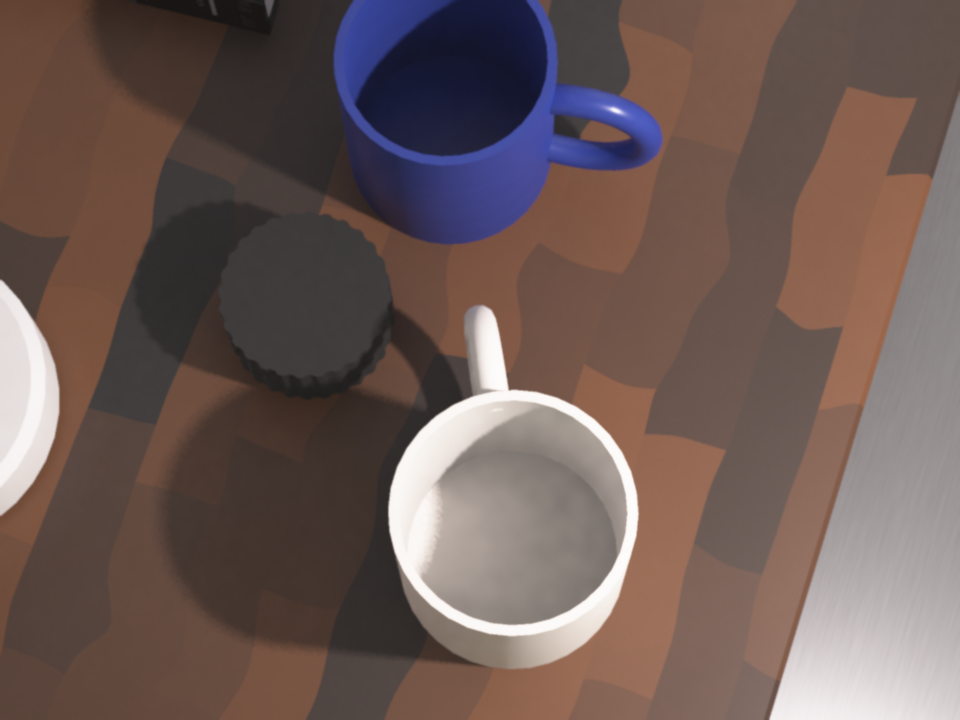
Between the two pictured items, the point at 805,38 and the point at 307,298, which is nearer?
the point at 307,298

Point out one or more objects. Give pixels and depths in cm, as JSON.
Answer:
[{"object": "mug", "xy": [465, 106], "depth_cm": 89.4}]

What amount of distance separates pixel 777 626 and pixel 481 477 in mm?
110

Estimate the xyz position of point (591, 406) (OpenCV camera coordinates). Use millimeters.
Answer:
(38, 16, 872)

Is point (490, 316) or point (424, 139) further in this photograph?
point (424, 139)

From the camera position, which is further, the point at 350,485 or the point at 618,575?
the point at 350,485

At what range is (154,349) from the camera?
87.8 cm

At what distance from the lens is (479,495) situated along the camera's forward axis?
861 millimetres

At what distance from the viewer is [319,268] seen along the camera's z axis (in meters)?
0.852

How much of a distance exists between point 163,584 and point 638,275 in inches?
7.57

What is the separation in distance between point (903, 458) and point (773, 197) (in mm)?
888

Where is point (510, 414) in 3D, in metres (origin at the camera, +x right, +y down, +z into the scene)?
(0.010, 0.017, 0.810)

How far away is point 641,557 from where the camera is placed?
0.859 meters

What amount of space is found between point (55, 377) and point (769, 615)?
0.252 m

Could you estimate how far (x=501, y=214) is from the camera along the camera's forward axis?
0.869 meters

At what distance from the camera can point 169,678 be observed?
0.851m

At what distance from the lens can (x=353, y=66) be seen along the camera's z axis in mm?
844

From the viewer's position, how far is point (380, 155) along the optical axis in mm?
815
